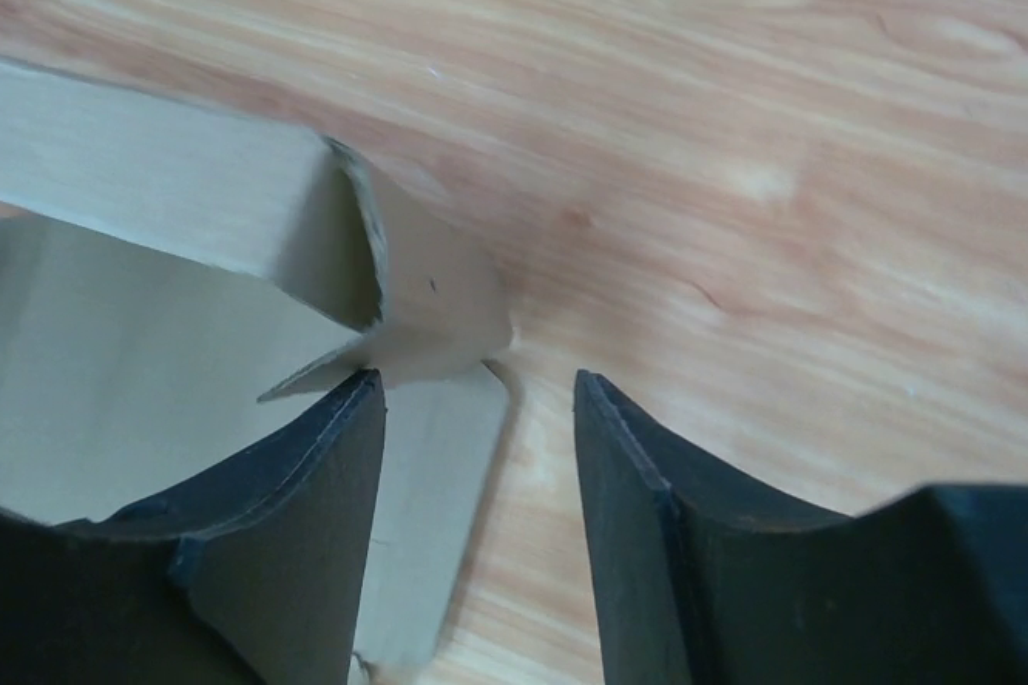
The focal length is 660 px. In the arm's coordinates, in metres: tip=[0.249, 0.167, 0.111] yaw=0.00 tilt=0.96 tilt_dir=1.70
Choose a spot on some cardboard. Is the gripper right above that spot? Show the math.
Cardboard: at (110, 377)
Going straight down, the gripper lands at: (513, 379)
Offset right in the image ~ -0.172 m
Offset up in the image ~ 0.000 m
Image right, in the arm's axes = (cos(yaw), sin(yaw)) = (cos(0.00), sin(0.00)) = (1.000, 0.000)
Image up, in the arm's axes = (-sin(yaw), cos(yaw)) = (0.000, 1.000)
Move = offset right * image right + offset up * image up = -0.172 * (1.000, 0.000) + 0.000 * (0.000, 1.000) = (-0.172, 0.000) m
Goal = tip + move = (0.249, 0.167) + (-0.172, 0.000) = (0.077, 0.167) m
Length of the move = sqrt((-0.172)**2 + 0.000**2) = 0.172 m
Lined up (within 0.02 m)? 0.172 >= 0.02, so no
